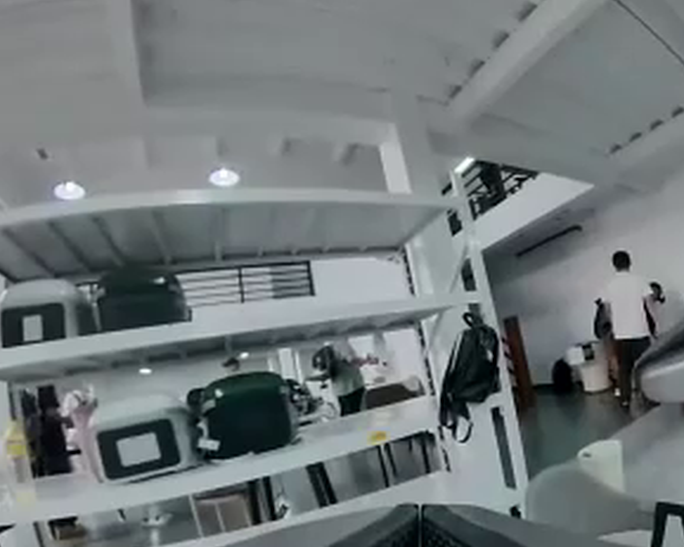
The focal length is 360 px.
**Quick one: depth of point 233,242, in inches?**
62 in

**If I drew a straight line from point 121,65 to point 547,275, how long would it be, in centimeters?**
525 cm

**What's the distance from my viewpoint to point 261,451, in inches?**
41 in

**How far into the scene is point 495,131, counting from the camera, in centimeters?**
249 cm

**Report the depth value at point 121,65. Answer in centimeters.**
147 cm

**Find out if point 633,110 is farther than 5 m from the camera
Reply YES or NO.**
NO

